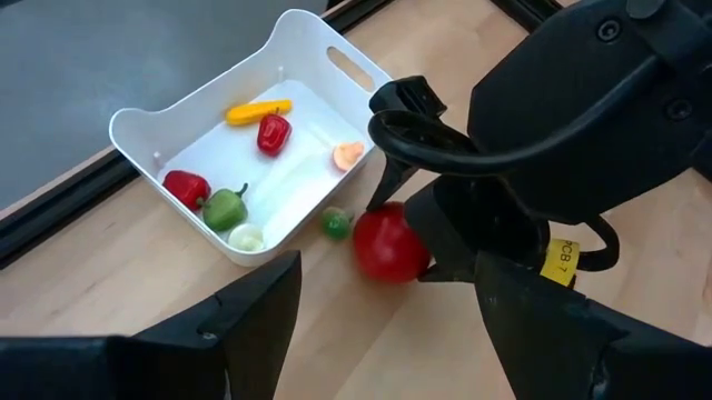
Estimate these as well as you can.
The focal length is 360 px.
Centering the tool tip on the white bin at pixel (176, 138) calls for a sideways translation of 16 cm to the left.
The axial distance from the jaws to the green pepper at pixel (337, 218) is 20 cm.
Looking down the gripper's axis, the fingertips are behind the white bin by 20 cm.
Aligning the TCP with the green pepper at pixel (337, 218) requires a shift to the left.
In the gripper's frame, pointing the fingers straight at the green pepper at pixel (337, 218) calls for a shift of 3 cm to the left and 6 cm down.
